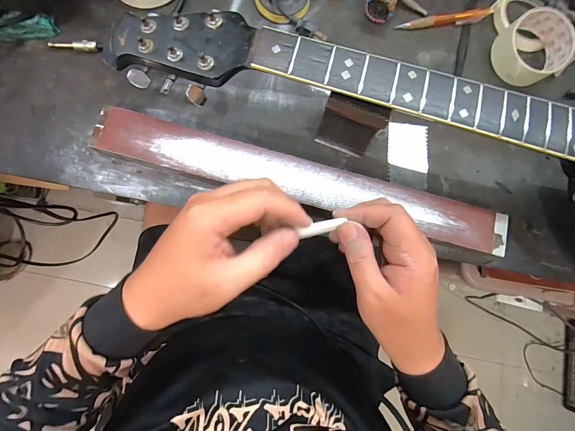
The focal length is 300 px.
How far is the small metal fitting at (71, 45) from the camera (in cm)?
36.0
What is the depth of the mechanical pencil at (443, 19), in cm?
41.0
